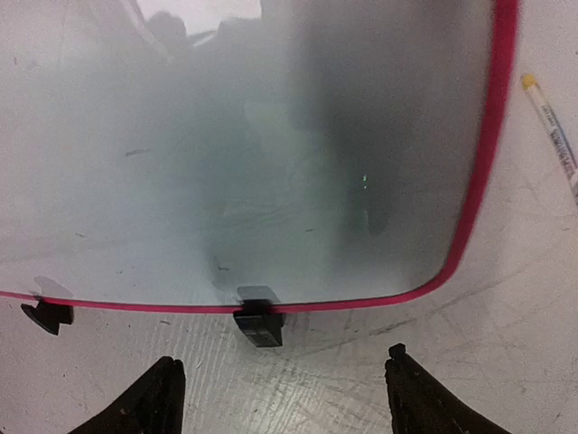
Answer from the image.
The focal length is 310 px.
Less than 0.19 m from the camera: is that where the spot at (168,199) is?
Yes.

how far is the spot at (545,152) from the spot at (545,198) in real life
Measure in m. Reply in plain English.
The spot at (545,198) and the spot at (545,152) are 0.028 m apart.

Find how much deeper the spot at (379,276) is than the spot at (312,136) in this image. Measure in m. Reply in plain English.
From the camera, the spot at (379,276) is more distant than the spot at (312,136) by 0.038 m.

Which is at less depth: the spot at (81,156) or the spot at (358,359)? Reply in plain English.
Between the spot at (358,359) and the spot at (81,156), the nearer to the camera turns out to be the spot at (81,156).

What's the distance from my viewpoint to the spot at (545,198), in m? Reply in plain English.
The spot at (545,198) has a depth from the camera of 0.134 m.

The spot at (545,152) — depth, in m? Reply in plain English.
Relative to the camera, the spot at (545,152) sits at a depth of 0.137 m.

